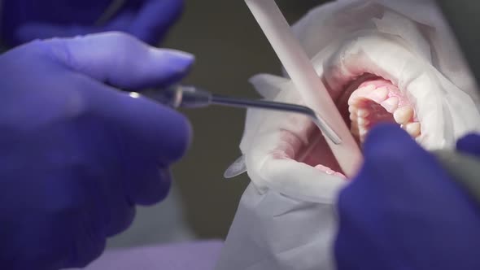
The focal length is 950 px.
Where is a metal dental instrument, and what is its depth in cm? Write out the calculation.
Location: (211, 98)
Edge pixels: (131, 93), (339, 137)
Size in pixels = √((339 - 131)² + (137 - 93)²) = 213 px
Actual size ≈ 10.5 cm
Distance from the camera = focal length × actual size / size in pixels = 950 × 10.5 / 213 = 46.8 cm
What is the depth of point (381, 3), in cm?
51.2
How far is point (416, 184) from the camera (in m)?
0.389
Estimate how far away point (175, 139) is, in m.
0.471
